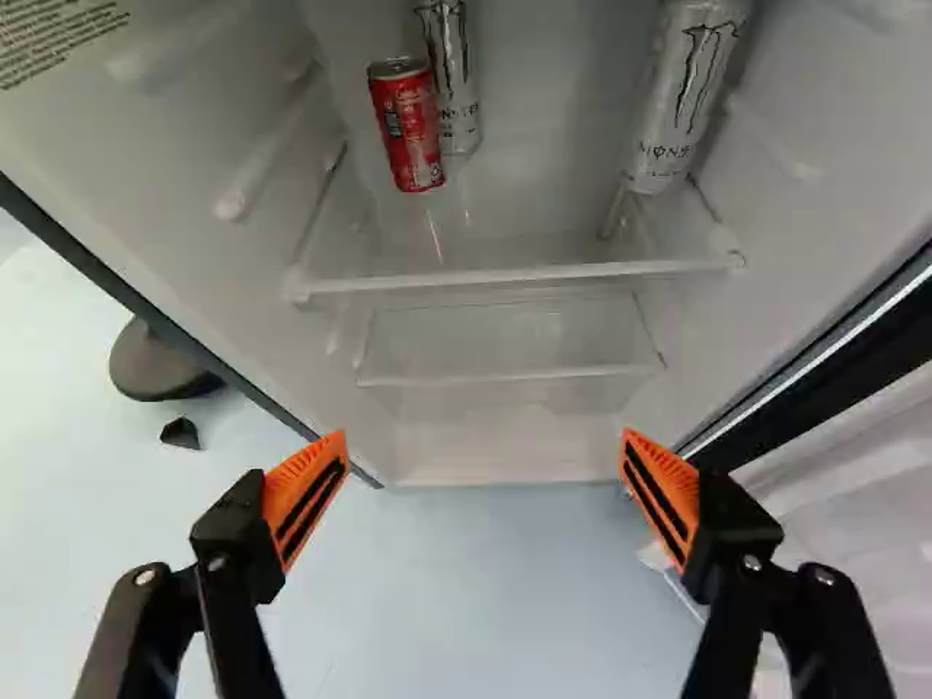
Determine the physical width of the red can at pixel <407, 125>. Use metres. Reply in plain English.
Measured across, the red can at pixel <407, 125> comes to 0.054 m.
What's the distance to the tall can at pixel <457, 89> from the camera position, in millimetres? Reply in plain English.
The camera is separated from the tall can at pixel <457, 89> by 351 mm.
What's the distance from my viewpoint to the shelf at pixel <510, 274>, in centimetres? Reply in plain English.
The shelf at pixel <510, 274> has a depth from the camera of 29.7 cm.
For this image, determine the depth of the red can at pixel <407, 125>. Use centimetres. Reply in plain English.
From the lens, the red can at pixel <407, 125> is about 31.2 cm away.
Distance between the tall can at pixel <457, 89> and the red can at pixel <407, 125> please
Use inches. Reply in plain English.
From the tall can at pixel <457, 89> to the red can at pixel <407, 125> it is 3.4 in.
